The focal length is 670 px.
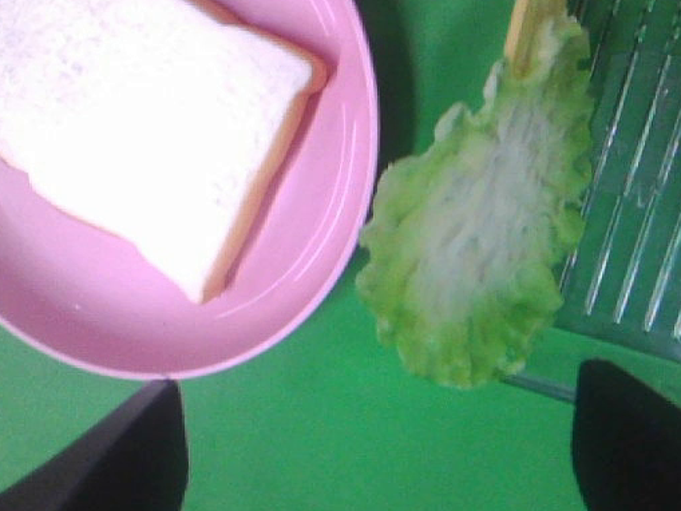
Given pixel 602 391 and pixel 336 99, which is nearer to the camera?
pixel 602 391

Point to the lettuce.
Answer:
[480,256]

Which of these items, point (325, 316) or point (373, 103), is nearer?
point (373, 103)

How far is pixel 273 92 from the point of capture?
24.6cm

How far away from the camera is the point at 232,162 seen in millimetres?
256

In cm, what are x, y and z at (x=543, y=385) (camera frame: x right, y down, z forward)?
(8.1, 5.2, 26.6)

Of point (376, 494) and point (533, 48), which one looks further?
point (376, 494)

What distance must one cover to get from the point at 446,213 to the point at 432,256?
1.3cm

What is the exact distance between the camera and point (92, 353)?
294 mm

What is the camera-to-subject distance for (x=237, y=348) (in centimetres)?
27.4

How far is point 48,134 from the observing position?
0.903 ft

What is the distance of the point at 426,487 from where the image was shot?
291mm

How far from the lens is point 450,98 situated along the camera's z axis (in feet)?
0.825

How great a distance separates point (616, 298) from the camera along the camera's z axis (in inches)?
9.88

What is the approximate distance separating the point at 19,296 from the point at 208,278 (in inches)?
3.64

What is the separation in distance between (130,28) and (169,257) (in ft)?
0.291

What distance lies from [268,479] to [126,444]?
22.9 cm

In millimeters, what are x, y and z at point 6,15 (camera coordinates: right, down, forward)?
(-133, -96, 273)
